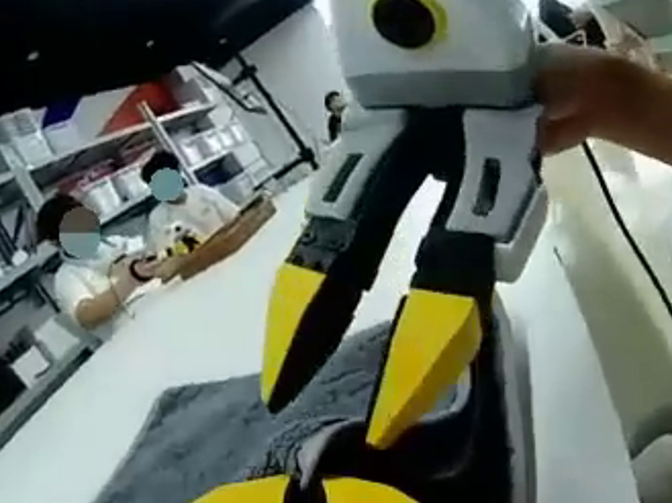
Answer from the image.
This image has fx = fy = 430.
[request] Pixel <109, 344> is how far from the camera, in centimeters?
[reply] 112.1
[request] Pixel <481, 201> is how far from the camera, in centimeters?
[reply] 14.3
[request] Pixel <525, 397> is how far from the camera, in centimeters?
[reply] 20.6
